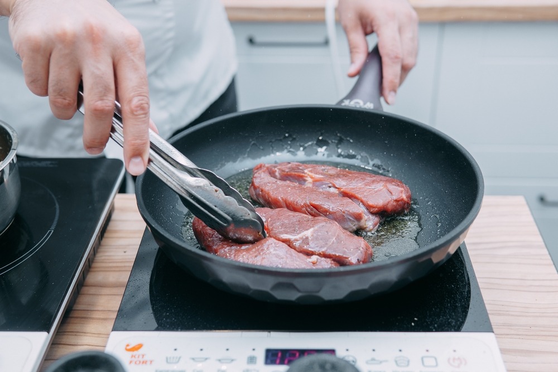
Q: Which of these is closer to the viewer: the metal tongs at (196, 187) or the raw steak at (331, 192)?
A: the metal tongs
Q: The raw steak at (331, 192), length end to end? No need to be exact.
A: 14 centimetres
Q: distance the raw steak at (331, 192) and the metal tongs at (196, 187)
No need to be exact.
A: 16 centimetres
